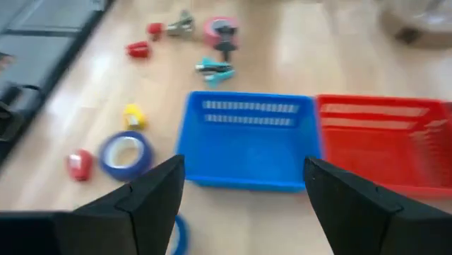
Query: After flipping this image so top swaps with bottom, is the red basket @ (386, 134) on the left or right?
1) left
2) right
Result: 2
Query: In a left-right mirrored copy of this photo, which side shows the red basket @ (386, 134), left or right?
1) right
2) left
Result: 2
